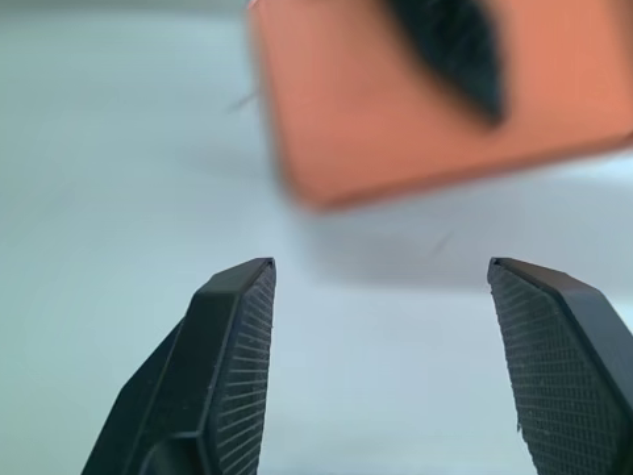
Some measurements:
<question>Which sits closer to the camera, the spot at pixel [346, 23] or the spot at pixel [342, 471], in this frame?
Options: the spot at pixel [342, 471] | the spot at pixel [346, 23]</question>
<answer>the spot at pixel [342, 471]</answer>
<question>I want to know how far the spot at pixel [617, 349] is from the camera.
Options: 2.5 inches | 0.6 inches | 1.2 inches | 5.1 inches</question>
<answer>2.5 inches</answer>
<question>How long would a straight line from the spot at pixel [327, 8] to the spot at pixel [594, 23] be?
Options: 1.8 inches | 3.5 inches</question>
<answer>3.5 inches</answer>
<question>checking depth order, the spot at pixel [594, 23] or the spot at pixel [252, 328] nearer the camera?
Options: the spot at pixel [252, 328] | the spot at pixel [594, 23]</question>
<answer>the spot at pixel [252, 328]</answer>
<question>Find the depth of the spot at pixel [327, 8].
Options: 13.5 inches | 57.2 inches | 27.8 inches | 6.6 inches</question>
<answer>6.6 inches</answer>
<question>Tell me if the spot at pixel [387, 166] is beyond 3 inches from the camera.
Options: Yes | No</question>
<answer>Yes</answer>
